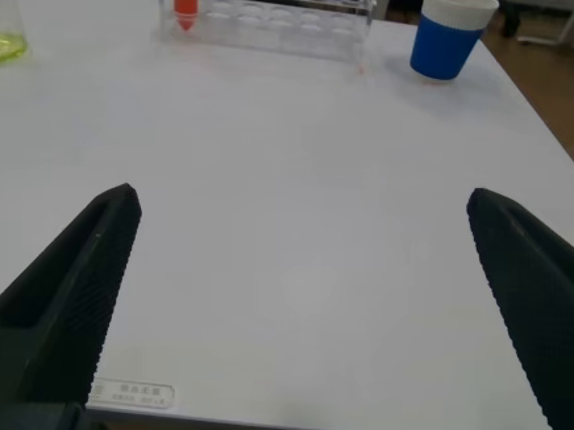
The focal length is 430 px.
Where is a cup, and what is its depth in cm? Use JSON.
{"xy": [457, 12], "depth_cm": 43.9}
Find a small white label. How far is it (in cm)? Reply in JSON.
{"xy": [119, 392], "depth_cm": 21.5}
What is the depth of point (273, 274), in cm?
28.0
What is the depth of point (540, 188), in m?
0.381
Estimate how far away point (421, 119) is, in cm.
44.2
